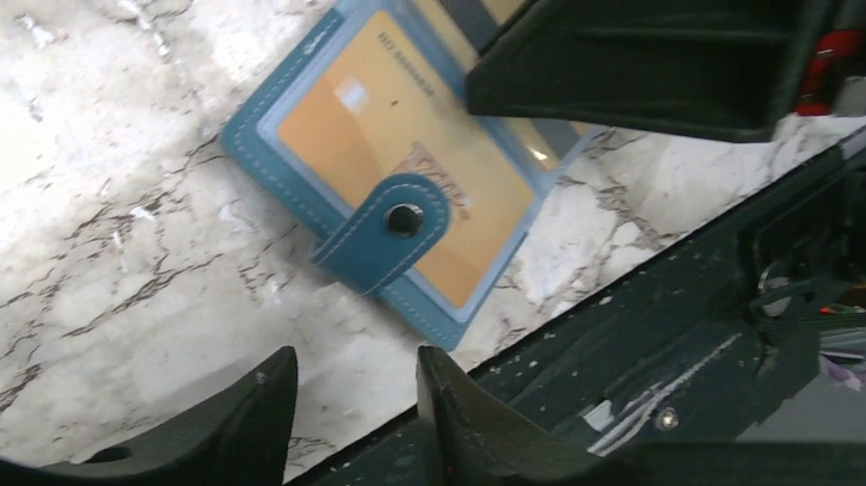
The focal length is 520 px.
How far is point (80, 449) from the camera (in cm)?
14.7
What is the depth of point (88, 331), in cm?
14.4
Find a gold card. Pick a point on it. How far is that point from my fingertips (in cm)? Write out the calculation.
Where the fingertips would meet: at (356, 357), depth ≈ 14.9 cm
Gold card: at (379, 122), depth ≈ 16.1 cm
Ahead = object depth - fingertip depth = 16.1 - 14.9 = 1.2 cm
Right of the fingertips ≈ 0.6 cm
Down from the fingertips ≈ -7.2 cm
Straight-line distance = √(ahead² + right² + down²) = √(1.2² + 0.6² + (-7.2)²) = 7.3 cm
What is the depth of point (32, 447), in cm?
14.1
